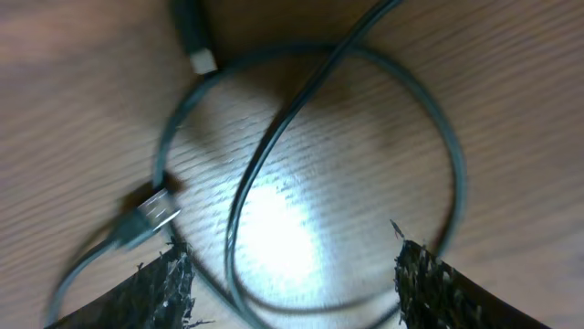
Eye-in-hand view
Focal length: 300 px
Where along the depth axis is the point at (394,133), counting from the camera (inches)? 5.1 in
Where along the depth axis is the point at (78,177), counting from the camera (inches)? 5.1 in
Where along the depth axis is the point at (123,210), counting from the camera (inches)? 5.4 in
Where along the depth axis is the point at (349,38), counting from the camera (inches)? 4.5 in
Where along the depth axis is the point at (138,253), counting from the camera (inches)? 5.8 in
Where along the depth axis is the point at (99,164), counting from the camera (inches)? 5.1 in
